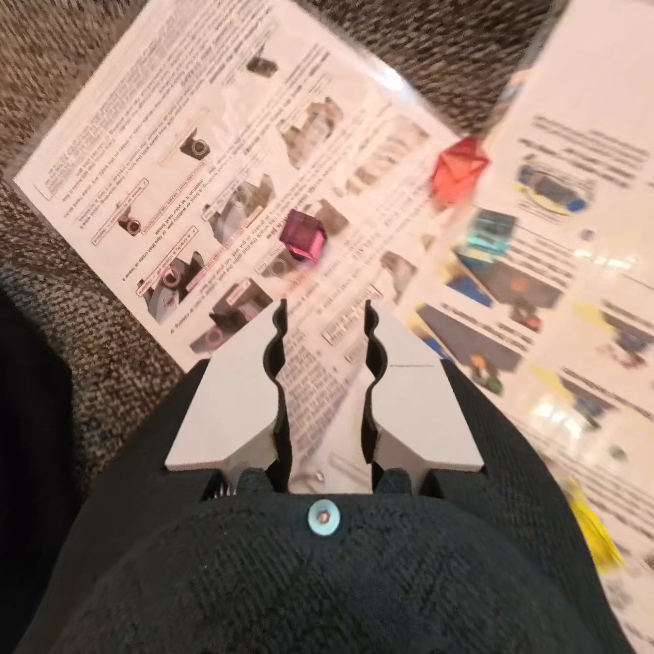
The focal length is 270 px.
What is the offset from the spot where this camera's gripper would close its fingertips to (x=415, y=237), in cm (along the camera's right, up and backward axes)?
(6.8, 5.4, -5.5)

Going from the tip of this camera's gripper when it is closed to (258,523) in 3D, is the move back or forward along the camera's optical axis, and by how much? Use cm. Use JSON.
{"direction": "back", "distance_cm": 10.4}

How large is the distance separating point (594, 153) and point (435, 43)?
14.1 cm

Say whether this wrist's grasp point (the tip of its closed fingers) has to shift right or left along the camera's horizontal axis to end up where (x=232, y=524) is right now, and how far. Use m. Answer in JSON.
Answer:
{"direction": "left", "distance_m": 0.017}

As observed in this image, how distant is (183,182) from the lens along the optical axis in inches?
9.31

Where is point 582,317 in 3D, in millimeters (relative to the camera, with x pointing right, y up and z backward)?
(177, 7, -191)

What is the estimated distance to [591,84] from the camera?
7.58 inches

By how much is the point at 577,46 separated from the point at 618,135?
0.233 feet

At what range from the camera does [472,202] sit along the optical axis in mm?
203

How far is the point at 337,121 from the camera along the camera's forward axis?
21.9 centimetres

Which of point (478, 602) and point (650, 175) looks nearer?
point (478, 602)

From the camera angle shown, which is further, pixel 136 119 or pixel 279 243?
pixel 136 119

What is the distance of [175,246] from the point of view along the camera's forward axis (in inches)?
9.30

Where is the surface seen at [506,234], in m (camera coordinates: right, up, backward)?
(0.115, 0.059, -0.176)

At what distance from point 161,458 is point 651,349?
0.284 meters

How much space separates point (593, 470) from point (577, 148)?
224 mm

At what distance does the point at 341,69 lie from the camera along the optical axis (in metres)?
0.218

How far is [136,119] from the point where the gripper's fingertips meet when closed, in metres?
0.257

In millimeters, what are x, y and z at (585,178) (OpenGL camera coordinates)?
(181, 104, -192)

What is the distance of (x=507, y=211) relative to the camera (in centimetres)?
19.9

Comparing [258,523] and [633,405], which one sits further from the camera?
[633,405]

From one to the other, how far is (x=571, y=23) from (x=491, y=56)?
55mm

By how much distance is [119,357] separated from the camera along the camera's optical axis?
0.242 metres

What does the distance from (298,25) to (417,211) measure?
18.4 cm

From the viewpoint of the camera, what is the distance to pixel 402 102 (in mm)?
211

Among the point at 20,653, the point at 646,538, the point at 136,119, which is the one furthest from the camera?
the point at 136,119

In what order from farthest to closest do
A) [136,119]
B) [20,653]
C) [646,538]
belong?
[136,119] > [646,538] > [20,653]
